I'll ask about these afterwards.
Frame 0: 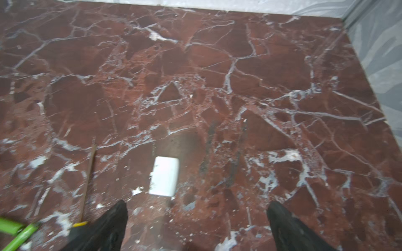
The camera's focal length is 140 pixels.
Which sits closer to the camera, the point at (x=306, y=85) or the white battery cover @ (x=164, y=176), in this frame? The white battery cover @ (x=164, y=176).
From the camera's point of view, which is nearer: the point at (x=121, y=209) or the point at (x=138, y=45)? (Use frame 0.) The point at (x=121, y=209).
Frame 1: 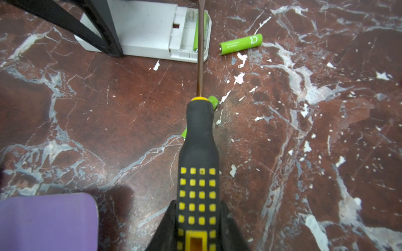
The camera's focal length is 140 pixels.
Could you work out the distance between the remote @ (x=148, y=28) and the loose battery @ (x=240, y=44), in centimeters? Around 8.9 centimeters.
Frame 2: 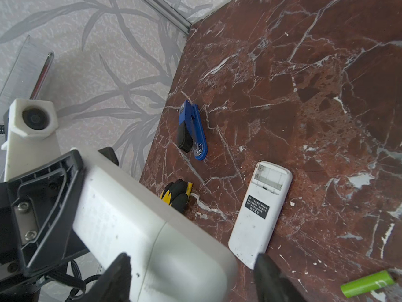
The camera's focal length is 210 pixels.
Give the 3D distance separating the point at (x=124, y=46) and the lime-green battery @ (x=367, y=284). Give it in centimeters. Around 73.6 centimeters.
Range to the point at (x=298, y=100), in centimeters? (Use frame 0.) Around 25.7 centimeters.
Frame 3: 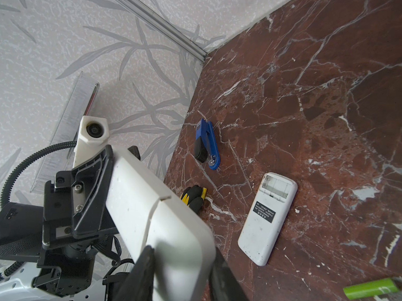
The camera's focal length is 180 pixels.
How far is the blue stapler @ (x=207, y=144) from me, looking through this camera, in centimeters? Around 47.2 centimeters.
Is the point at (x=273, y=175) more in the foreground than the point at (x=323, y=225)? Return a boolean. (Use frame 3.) False
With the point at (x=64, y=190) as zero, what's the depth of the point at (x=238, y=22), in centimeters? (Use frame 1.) Around 4.4 centimeters.
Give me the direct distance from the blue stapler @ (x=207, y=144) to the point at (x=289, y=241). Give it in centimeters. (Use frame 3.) Around 26.7 centimeters.
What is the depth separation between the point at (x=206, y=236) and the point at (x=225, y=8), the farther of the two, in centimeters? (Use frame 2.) Around 45.0 centimeters.
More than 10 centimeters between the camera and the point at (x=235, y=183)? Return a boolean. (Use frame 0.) True
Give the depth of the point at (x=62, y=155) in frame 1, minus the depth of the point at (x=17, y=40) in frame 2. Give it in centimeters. -37.2 centimeters.
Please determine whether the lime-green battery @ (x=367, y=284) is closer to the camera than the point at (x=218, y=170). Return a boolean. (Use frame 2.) True
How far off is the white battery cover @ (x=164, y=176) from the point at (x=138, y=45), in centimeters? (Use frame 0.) Around 25.9 centimeters.
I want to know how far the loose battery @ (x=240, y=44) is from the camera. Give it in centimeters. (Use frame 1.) Around 14.0 centimeters.
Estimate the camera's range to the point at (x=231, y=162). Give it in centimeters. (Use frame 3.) Around 42.2 centimeters.
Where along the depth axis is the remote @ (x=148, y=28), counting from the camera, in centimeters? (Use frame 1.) Around 13.3 centimeters.
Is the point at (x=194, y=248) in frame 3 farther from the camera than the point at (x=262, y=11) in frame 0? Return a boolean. False
